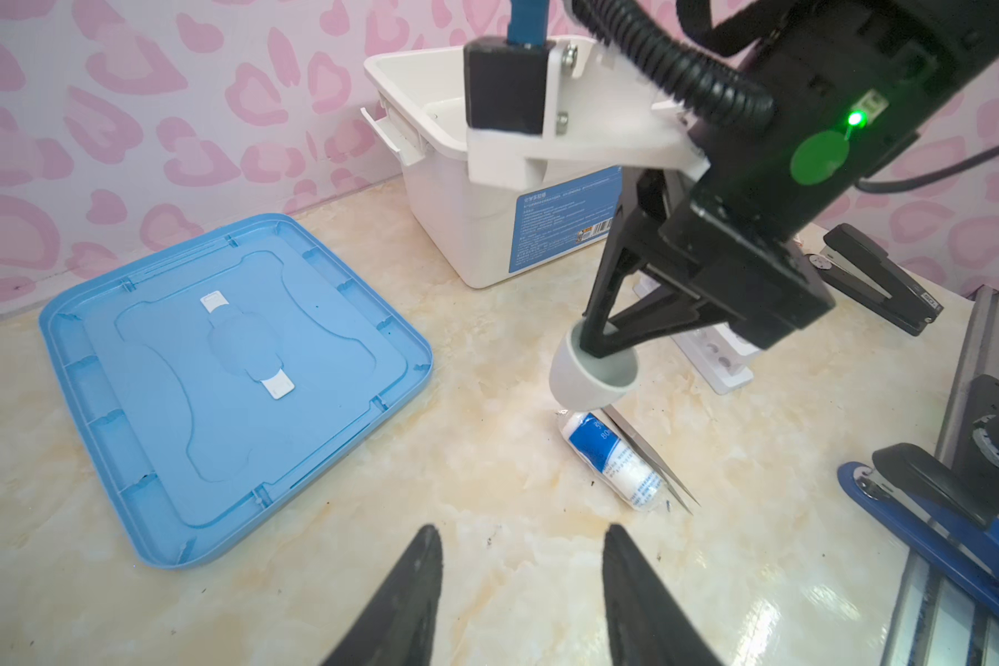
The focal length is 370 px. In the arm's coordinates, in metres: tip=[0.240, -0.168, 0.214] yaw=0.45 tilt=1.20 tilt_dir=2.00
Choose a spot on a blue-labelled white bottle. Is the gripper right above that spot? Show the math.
Blue-labelled white bottle: at (605, 449)
Going straight down, the gripper lands at: (492, 637)
Offset right in the image ≈ 0.086 m
Offset up in the image ≈ 0.111 m
Image right, in the arm's axes = (cos(yaw), sin(yaw)) = (cos(0.45), sin(0.45)) = (0.900, 0.435)
Image up, in the arm's axes = (-sin(yaw), cos(yaw)) = (-0.435, 0.900)
Move = offset right × image right + offset up × image up = 0.086 × (0.900, 0.435) + 0.111 × (-0.435, 0.900) = (0.029, 0.137) m
Target = tip + move = (0.240, -0.168) + (0.029, 0.137) = (0.269, -0.031) m
Length of the move = √(0.029² + 0.137²) = 0.140 m
Lined up (within 0.02 m)? 0.140 ≥ 0.02, so no
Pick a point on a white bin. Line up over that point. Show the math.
White bin: at (494, 237)
Going straight down, the gripper lands at: (492, 637)
Offset right in the image ≈ -0.013 m
Offset up in the image ≈ 0.305 m
Image right, in the arm's axes = (cos(yaw), sin(yaw)) = (cos(0.45), sin(0.45)) = (0.900, 0.435)
Image up, in the arm's axes = (-sin(yaw), cos(yaw)) = (-0.435, 0.900)
Move = offset right × image right + offset up × image up = -0.013 × (0.900, 0.435) + 0.305 × (-0.435, 0.900) = (-0.144, 0.269) m
Target = tip + move = (0.240, -0.168) + (-0.144, 0.269) = (0.096, 0.101) m
Length of the move = √((-0.144)² + 0.269²) = 0.305 m
Lined up to begin with (within 0.02 m)? 0.305 ≥ 0.02, so no
